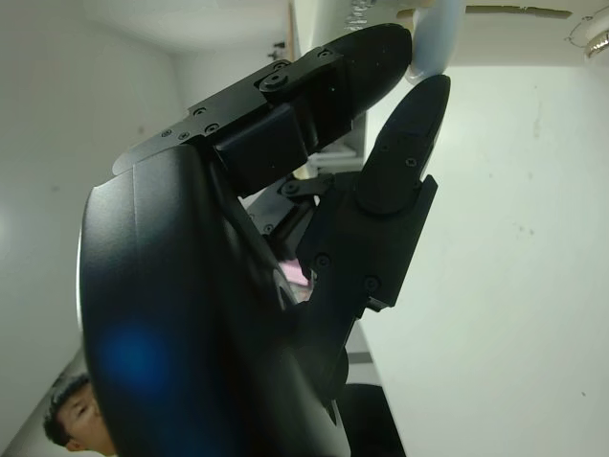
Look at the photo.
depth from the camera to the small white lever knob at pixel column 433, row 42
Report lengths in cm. ~9.8 cm
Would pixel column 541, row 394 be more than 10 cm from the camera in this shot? Yes
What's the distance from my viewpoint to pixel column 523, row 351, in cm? ~23.9 cm
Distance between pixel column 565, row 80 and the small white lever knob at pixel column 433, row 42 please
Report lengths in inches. ~6.1 in
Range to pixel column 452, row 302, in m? ~0.332 m
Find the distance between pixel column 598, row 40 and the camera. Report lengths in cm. ~11.6 cm
